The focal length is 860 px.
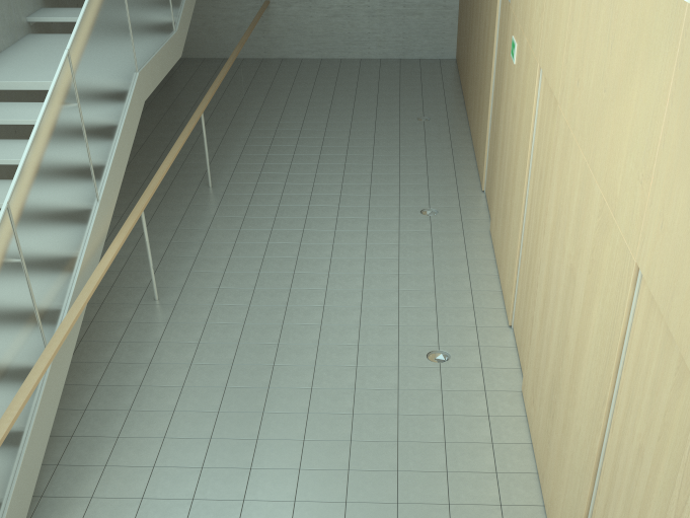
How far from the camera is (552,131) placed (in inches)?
227

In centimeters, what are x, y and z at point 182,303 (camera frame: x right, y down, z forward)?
(-141, 40, 765)

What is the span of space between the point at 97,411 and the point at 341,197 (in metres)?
4.41

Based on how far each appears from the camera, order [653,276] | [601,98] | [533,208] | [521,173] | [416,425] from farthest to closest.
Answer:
[521,173] > [533,208] > [416,425] > [601,98] > [653,276]

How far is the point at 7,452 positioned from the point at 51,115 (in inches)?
87.3

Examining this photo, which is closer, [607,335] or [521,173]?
[607,335]

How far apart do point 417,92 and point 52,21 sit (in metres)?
5.63

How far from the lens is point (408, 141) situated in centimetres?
1151

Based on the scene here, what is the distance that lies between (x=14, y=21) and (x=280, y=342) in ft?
14.9

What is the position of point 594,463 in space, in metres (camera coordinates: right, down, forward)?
(1.18, 0.95, 3.94)

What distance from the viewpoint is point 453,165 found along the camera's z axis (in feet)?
35.1

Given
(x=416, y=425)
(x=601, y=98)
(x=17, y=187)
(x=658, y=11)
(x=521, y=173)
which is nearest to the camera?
(x=658, y=11)

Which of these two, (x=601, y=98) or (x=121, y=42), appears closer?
(x=601, y=98)

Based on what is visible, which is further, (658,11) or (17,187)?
(17,187)

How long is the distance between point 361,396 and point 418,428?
0.57 m

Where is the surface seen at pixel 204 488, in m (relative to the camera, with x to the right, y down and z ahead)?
(-0.91, 1.44, 5.36)

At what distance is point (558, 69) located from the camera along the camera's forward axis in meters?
5.51

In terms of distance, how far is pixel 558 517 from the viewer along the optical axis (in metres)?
4.67

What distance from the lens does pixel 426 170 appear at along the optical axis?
10545 millimetres

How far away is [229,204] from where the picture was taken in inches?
382

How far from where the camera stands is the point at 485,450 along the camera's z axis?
223 inches

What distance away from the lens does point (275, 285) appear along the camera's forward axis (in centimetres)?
794

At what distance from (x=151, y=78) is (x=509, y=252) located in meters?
3.53
